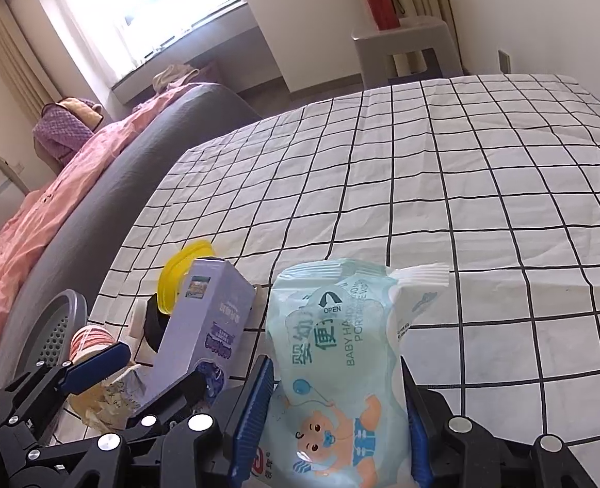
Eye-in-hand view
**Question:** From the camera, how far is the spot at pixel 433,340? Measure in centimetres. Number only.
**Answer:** 16.9

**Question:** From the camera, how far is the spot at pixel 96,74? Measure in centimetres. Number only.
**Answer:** 201.2

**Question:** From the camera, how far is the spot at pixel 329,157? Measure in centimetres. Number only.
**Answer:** 35.5

